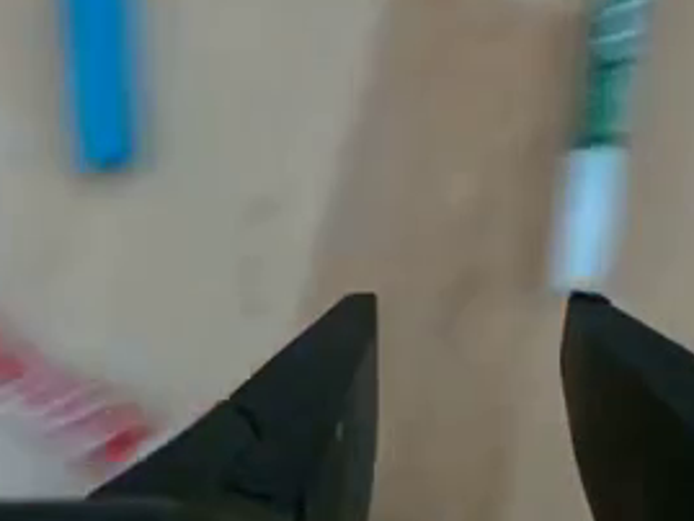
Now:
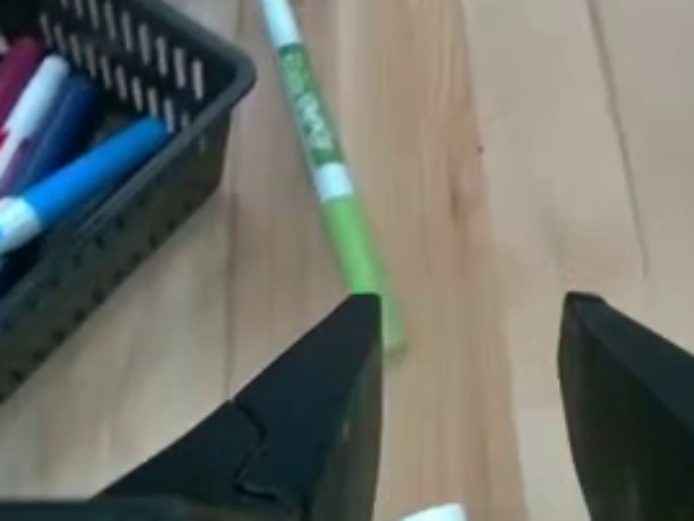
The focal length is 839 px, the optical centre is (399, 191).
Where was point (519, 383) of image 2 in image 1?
out of view
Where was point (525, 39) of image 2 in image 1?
out of view
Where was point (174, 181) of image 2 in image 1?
out of view
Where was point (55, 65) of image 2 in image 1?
out of view
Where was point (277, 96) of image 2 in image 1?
out of view
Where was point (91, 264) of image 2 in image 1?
out of view
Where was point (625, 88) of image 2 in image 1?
out of view
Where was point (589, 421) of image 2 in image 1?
on the gripper
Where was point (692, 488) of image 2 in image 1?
on the gripper
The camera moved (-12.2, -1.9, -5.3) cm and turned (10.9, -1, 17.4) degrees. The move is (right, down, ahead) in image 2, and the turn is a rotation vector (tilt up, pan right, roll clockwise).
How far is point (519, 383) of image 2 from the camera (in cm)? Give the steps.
Same point in image 1: out of view, so can't triangulate
Depth by eye ≈ 22.6 cm
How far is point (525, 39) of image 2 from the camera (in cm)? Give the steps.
Same point in image 1: out of view, so can't triangulate
Depth by eye ≈ 28.6 cm
